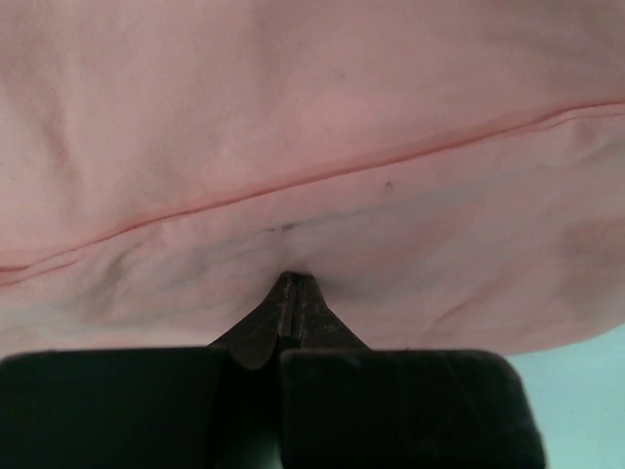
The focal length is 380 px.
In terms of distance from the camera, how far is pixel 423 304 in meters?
0.153

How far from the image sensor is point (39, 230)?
5.19 inches

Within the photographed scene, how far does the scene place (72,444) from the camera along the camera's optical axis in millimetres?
30

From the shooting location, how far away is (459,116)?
0.383ft

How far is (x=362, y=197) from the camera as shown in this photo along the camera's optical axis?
0.123m

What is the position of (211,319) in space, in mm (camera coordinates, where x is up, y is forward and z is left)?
(-32, 154, 42)

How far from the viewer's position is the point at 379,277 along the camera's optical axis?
144 millimetres

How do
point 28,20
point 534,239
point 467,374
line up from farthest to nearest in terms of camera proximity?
point 534,239
point 28,20
point 467,374

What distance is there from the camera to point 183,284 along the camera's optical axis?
141 mm

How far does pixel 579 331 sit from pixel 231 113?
0.535 feet

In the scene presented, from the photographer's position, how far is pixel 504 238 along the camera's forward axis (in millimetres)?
136

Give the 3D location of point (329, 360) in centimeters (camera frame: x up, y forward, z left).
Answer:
(-1.1, 3.4, -0.1)

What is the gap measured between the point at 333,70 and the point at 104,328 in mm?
131

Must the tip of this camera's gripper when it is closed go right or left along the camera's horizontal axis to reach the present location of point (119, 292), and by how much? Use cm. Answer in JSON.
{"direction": "left", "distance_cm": 6.6}

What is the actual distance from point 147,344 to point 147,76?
10.9 centimetres

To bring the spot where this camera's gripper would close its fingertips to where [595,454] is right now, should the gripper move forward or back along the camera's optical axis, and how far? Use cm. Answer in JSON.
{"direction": "forward", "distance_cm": 6.2}

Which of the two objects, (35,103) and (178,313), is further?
(178,313)

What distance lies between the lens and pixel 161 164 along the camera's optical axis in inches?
4.79

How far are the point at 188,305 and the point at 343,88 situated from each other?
0.097 m

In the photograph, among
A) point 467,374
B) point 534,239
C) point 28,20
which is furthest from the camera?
point 534,239

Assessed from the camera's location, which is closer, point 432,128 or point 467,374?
point 467,374

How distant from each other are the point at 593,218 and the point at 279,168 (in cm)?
11.2

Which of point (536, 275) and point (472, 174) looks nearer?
point (472, 174)

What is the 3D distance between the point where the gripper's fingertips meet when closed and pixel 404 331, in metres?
0.051

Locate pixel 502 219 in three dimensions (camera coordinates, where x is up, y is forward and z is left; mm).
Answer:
(7, 132, -65)

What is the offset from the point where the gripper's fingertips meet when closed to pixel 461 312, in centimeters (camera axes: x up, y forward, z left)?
(-1.3, 0.7, -6.6)

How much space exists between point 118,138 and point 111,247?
38 mm
